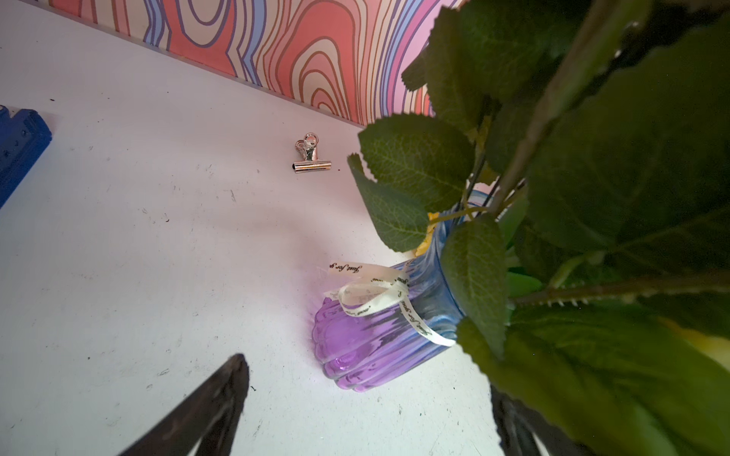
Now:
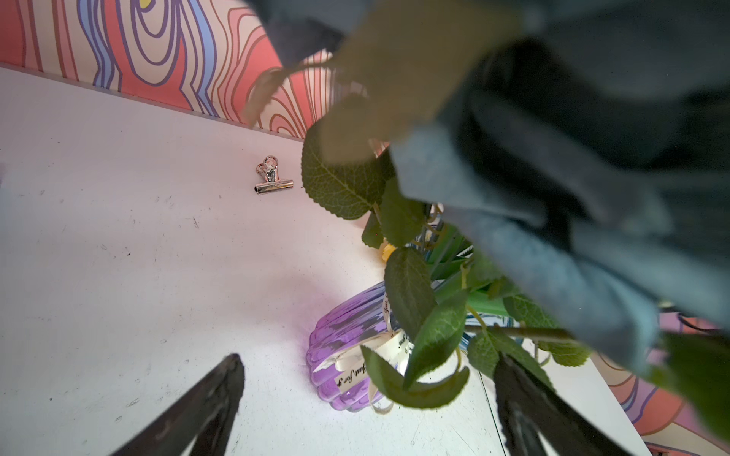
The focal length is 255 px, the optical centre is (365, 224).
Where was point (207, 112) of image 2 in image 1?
[251, 80]
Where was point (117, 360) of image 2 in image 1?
[151, 327]
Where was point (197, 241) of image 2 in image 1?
[233, 215]
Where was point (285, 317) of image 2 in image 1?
[313, 305]
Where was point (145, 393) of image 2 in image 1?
[175, 365]
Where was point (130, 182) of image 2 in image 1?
[173, 147]
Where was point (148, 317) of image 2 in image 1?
[182, 288]
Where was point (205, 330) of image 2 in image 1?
[235, 308]
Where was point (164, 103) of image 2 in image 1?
[210, 67]
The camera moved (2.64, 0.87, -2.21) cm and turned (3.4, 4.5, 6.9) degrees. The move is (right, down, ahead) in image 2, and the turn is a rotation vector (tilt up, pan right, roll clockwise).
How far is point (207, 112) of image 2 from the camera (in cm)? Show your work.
Same point in image 1: (251, 80)
Lens distortion: small, but non-square pixels can throw off triangulation
Depth ~ 47.4 cm
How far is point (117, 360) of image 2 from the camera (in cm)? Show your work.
Same point in image 1: (151, 327)
Lens distortion: small, but non-square pixels can throw off triangulation
Depth ~ 23.0 cm
